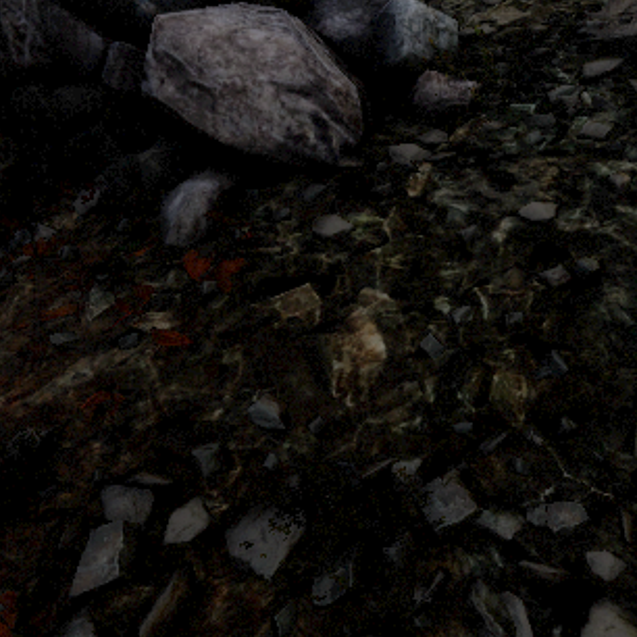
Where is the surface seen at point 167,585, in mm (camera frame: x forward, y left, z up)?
(1502, 321, -578)

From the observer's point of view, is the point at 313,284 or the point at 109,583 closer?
the point at 109,583

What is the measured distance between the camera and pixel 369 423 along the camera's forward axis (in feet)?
5.81

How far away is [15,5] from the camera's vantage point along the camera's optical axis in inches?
126

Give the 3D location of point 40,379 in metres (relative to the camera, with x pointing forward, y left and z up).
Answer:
(2.15, 0.85, -0.19)

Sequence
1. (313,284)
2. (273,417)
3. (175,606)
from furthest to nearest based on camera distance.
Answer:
(313,284) > (273,417) > (175,606)

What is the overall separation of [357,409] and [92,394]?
2.66ft

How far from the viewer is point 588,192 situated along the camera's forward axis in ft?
7.35

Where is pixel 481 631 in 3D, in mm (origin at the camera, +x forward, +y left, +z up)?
(1348, -334, -631)

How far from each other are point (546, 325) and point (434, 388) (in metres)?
0.39

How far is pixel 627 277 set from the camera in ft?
6.34

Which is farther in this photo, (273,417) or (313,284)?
(313,284)

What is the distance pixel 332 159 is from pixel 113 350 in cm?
112

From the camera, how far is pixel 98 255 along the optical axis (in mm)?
2567

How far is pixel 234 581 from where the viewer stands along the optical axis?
1.55m

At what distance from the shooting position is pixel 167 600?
149 centimetres

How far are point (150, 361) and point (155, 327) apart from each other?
11 cm

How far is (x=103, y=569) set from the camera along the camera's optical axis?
159 centimetres

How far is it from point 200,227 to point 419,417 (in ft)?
3.94

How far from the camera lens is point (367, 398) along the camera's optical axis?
1830 millimetres

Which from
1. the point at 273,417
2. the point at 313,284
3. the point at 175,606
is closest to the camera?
the point at 175,606

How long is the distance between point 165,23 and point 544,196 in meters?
1.70
